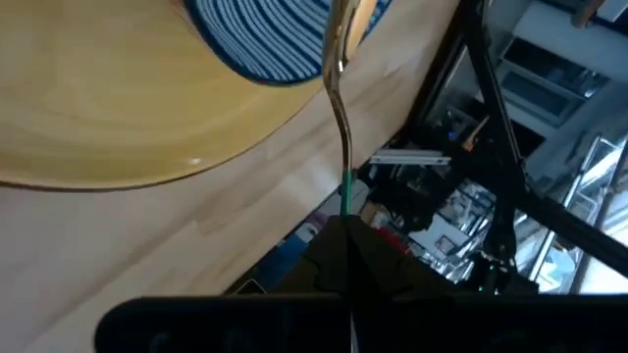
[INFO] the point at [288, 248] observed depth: 19 in
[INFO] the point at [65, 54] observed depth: 4 in
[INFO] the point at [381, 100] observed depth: 17 in
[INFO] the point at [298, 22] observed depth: 5 in
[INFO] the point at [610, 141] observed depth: 150 in
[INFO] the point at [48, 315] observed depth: 7 in
